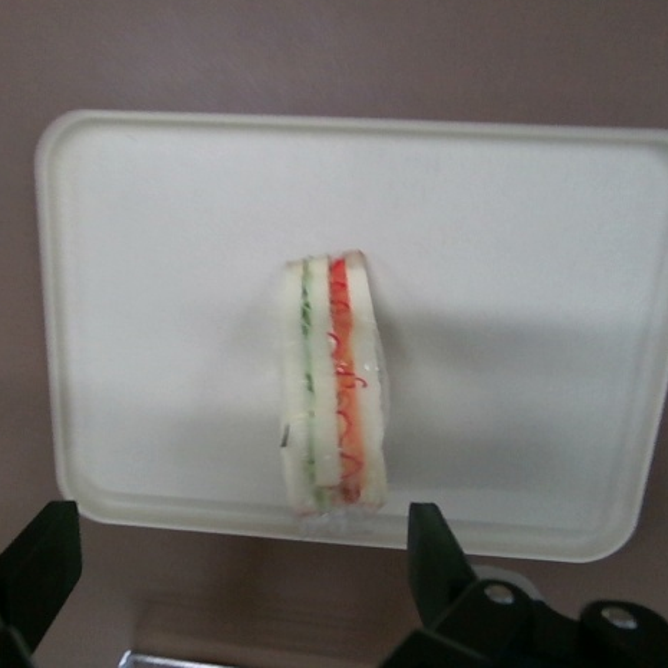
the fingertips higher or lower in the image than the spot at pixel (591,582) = higher
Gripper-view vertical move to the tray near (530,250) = up
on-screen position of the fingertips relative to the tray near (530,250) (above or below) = below
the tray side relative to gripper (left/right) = right
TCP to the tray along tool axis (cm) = 17.5
